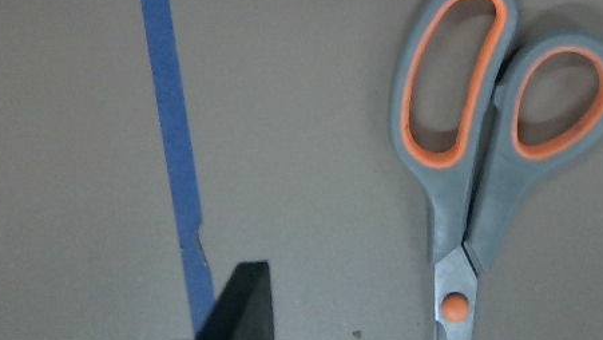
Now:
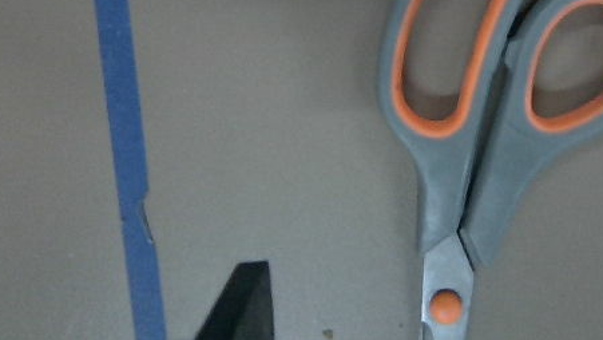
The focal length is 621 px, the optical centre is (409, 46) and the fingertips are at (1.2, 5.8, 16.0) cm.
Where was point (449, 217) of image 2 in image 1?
[455, 232]
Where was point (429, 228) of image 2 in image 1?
[438, 242]
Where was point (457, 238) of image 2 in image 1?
[462, 250]
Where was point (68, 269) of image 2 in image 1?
[137, 290]
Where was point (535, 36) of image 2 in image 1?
[517, 82]
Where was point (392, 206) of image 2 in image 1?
[406, 226]
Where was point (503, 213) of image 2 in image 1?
[499, 227]
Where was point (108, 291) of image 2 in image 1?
[171, 307]
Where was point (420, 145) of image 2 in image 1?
[427, 174]
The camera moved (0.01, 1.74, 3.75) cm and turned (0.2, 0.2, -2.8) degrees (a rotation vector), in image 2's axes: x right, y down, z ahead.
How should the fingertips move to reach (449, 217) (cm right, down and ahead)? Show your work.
Same point in image 1: (455, 232)
Lens distortion: small
Without the rotation = (455, 232) rotated by (-0.2, -0.2, 2.8) degrees = (444, 236)
Disparity in y = 236 − 217 = 19 px
Pixels from centre = 236 − 46 = 190 px
Depth = (focal length × move down − pixels from centre × move ahead) ÷ disparity = (621 × 1.74 − 190 × 3.75) ÷ 19 = (1080.54 − 712.5) ÷ 19 = 368.04 ÷ 19 = 19.4 cm
Right of the camera = (x − centre x) × depth ÷ focal length = (449 − 409) × 19.4 ÷ 621 = 1.2 cm
Down from the camera = (y − centre y) × depth ÷ focal length = (217 − 46) × 19.4 ÷ 621 = 5.3 cm
From the fingertips = (right, down, depth) − fingertips = (1.2, 5.3, 19.4) − (1.2, 5.8, 16.0) = (0.0, -0.5, 3.4) cm
Between the fingers? no
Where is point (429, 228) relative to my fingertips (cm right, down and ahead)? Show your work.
Same point in image 1: (438, 242)
Lens distortion: small
Without the rotation = (438, 242) rotated by (-0.2, -0.2, 2.8) degrees = (426, 245)
Disparity in y = 245 − 228 = 17 px
Pixels from centre = 245 − 46 = 199 px
Depth = (focal length × move down − pixels from centre × move ahead) ÷ disparity = (621 × 1.74 − 199 × 3.75) ÷ 17 = (1080.54 − 746.25) ÷ 17 = 334.29 ÷ 17 = 19.7 cm
Right of the camera = (x − centre x) × depth ÷ focal length = (429 − 409) × 19.7 ÷ 621 = 0.6 cm
Down from the camera = (y − centre y) × depth ÷ focal length = (228 − 46) × 19.7 ÷ 621 = 5.8 cm
From the fingertips = (right, down, depth) − fingertips = (0.6, 5.8, 19.7) − (1.2, 5.8, 16.0) = (-0.6, 0.0, 3.7) cm
Between the fingers? no
